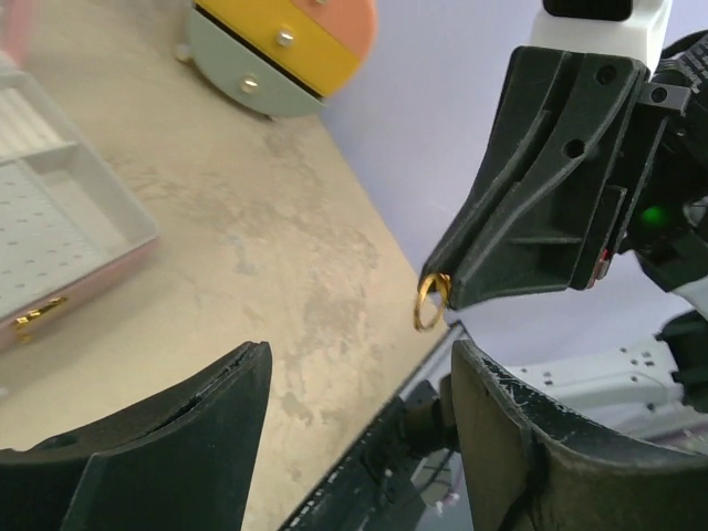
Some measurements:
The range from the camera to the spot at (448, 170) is 81cm.
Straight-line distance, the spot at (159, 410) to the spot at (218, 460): 2cm.
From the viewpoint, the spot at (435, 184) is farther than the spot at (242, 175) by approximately 17cm.
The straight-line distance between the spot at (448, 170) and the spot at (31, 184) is 61cm.
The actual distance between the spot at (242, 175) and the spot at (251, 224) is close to 8cm.
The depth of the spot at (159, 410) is 9cm.
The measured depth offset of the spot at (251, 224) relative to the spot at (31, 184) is 26cm.
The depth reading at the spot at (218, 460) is 10cm.
